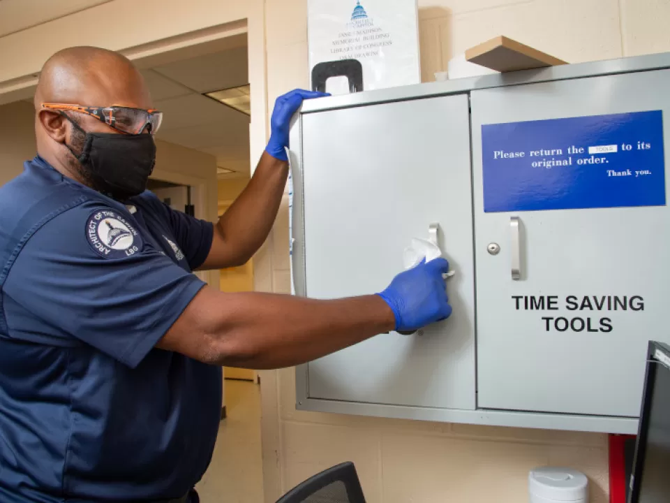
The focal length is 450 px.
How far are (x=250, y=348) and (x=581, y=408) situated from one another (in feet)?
2.31

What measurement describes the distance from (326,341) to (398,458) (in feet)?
2.24

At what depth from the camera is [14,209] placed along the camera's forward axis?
3.01 ft

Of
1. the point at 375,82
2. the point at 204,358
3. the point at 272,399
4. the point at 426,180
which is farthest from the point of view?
the point at 272,399

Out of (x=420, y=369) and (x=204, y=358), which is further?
(x=420, y=369)

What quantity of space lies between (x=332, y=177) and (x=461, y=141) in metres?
0.32

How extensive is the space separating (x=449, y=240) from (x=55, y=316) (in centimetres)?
84

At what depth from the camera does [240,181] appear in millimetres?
6504

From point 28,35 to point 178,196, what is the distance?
241 centimetres

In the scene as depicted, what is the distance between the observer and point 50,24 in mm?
2014

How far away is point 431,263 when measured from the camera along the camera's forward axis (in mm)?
1013

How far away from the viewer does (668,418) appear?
0.72m

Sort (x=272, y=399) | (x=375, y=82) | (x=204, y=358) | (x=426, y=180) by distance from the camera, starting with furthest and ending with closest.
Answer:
(x=272, y=399) → (x=375, y=82) → (x=426, y=180) → (x=204, y=358)

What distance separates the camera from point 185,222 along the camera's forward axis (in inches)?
54.2

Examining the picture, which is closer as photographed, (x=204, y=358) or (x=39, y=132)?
(x=204, y=358)

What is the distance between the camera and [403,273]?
40.6 inches

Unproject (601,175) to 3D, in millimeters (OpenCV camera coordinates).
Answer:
(548, -156, 925)

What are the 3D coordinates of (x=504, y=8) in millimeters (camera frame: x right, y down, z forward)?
(481, -689, 1272)

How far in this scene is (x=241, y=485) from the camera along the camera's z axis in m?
3.11

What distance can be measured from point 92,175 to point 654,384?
1207 mm

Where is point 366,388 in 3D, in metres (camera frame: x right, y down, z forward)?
(0.08, 0.34, 1.11)

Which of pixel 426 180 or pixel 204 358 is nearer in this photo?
pixel 204 358

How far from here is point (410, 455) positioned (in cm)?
137
